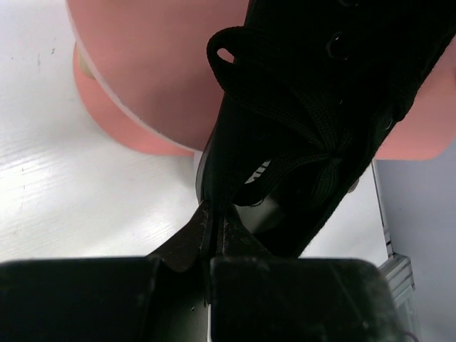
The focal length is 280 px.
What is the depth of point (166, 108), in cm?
14.7
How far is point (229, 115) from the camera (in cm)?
12.3
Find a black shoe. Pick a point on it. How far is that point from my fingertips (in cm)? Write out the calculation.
Where the fingertips would meet: at (219, 205), depth: about 14.9 cm
Black shoe: at (325, 74), depth: about 11.0 cm
Forward = object depth - fingertip depth = 11.0 - 14.9 = -3.9 cm
Right of the fingertips: about 4.4 cm
Down from the fingertips: about -5.6 cm
Distance = sqrt(forward^2 + right^2 + down^2) = sqrt((-3.9)^2 + 4.4^2 + (-5.6)^2) = 8.1 cm
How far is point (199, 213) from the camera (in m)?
0.119
